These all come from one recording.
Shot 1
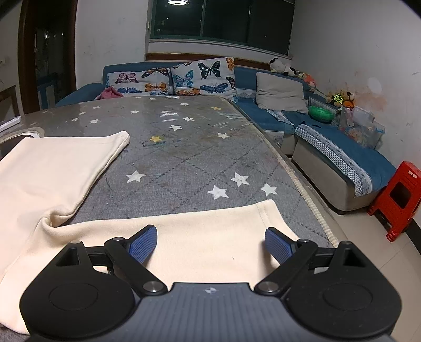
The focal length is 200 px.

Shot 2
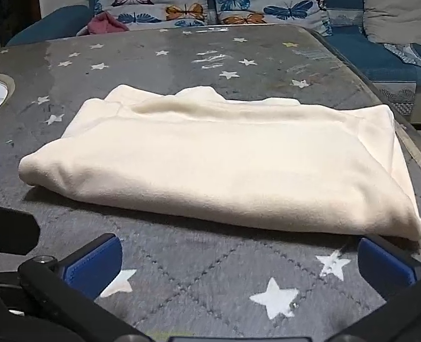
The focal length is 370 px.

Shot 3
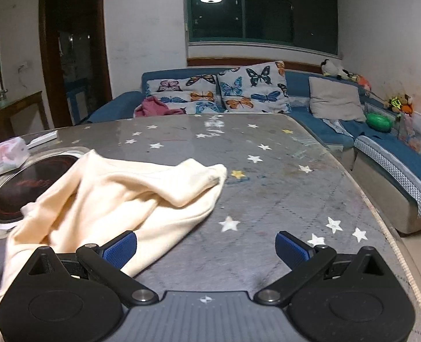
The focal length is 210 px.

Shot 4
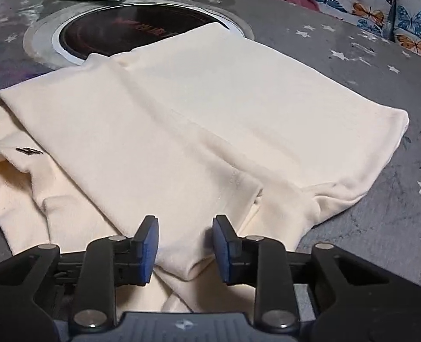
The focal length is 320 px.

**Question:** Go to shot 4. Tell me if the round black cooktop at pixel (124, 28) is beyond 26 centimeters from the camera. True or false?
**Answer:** True

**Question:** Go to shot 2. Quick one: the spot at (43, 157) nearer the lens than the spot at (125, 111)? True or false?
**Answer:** True

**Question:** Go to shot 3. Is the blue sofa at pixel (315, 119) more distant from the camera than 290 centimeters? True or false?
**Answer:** False

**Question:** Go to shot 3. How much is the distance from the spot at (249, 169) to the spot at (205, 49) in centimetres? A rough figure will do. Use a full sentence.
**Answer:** In the real scene, the spot at (249, 169) and the spot at (205, 49) are separated by 230 centimeters, point to point.

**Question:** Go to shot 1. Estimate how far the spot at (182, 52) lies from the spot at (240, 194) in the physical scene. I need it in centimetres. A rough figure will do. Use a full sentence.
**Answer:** Taking depth into account, the spot at (240, 194) and the spot at (182, 52) are 226 centimeters apart.

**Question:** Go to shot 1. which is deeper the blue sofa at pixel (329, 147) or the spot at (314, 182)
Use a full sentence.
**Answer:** Seen from the camera, of the blue sofa at pixel (329, 147) and the spot at (314, 182) the further one is the spot at (314, 182).

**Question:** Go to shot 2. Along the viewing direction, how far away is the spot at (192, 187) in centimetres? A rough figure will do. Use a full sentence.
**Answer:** The camera sees the spot at (192, 187) at a depth of 21 centimeters.

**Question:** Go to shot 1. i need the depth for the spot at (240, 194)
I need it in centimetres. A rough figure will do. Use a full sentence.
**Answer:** The estimated depth of the spot at (240, 194) from the camera is 22 centimeters.

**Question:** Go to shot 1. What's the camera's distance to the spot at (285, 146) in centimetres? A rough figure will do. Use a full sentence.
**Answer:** The spot at (285, 146) has a depth from the camera of 157 centimeters.

